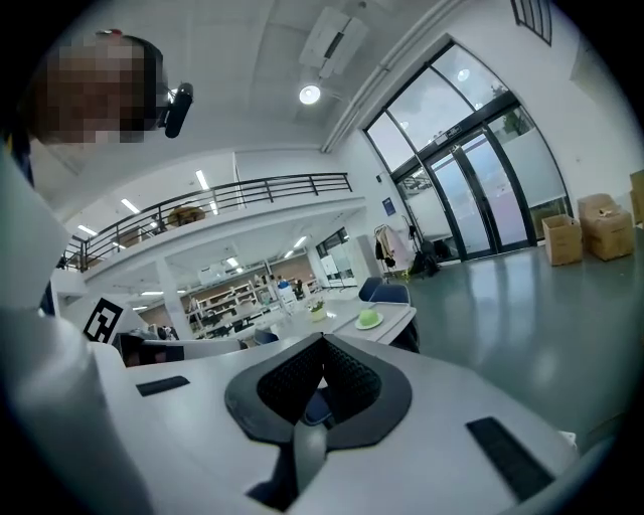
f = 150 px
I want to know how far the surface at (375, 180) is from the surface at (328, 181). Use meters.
1.41 m

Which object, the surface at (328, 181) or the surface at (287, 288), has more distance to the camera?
the surface at (287, 288)

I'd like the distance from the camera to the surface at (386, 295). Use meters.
1.00 m

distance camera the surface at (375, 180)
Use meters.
3.88 m

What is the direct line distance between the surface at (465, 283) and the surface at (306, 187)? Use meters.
4.25 m

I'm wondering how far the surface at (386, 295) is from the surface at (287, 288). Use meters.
5.44 m

